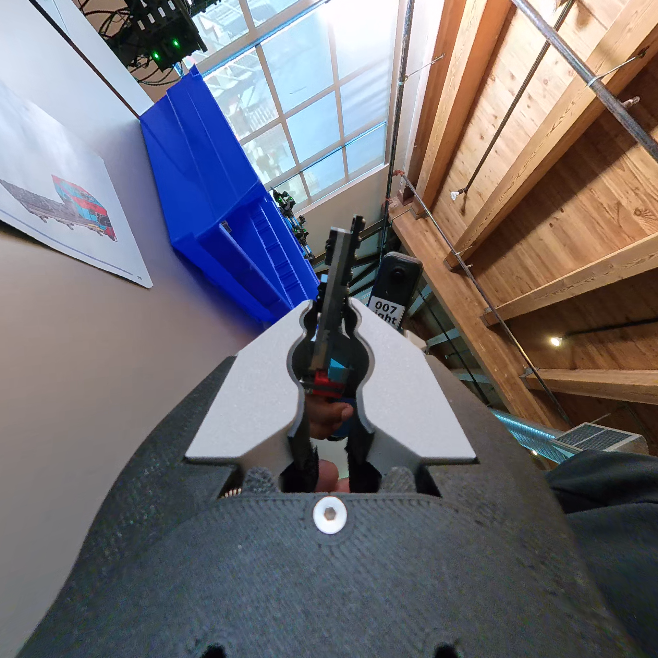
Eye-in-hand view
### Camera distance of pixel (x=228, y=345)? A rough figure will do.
27 centimetres

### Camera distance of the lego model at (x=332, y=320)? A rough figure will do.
14 centimetres

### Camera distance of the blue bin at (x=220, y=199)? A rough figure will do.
25 centimetres

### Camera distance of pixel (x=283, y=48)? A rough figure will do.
247 centimetres

